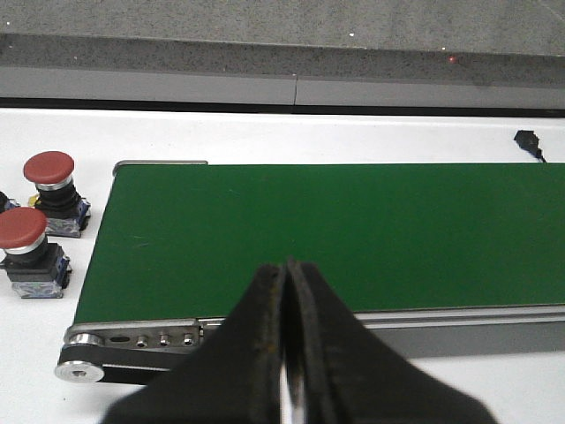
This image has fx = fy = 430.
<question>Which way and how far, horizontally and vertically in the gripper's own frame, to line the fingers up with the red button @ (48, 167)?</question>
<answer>18.8 centimetres left and 3.4 centimetres down.</answer>
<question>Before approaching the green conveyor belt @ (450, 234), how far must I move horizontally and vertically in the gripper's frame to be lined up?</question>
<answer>13.7 centimetres right and 8.0 centimetres down.</answer>
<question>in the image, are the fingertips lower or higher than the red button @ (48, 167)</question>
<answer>Lower.</answer>
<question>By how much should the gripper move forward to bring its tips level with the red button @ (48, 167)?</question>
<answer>24.9 centimetres.</answer>
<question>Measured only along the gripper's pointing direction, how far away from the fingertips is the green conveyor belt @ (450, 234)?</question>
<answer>21.6 centimetres.</answer>
